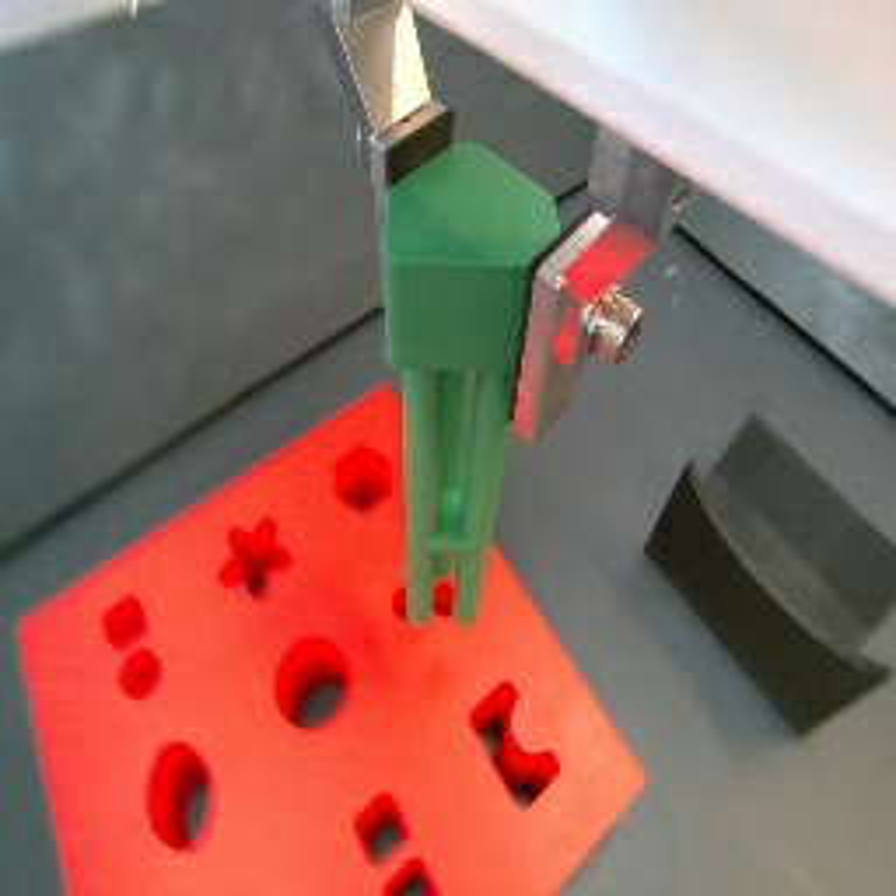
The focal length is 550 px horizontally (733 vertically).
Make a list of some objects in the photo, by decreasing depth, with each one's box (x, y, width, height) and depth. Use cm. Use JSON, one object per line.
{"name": "black curved holder", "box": [648, 416, 248, 316], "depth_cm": 35.9}
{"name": "red board with holes", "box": [21, 388, 623, 508], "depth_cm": 26.5}

